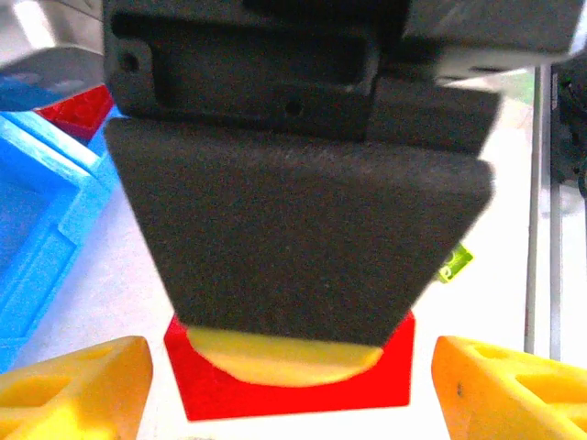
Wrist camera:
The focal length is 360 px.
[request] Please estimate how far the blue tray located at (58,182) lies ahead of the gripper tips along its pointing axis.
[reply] about 15.6 cm
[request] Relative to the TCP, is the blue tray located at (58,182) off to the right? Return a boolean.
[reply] false
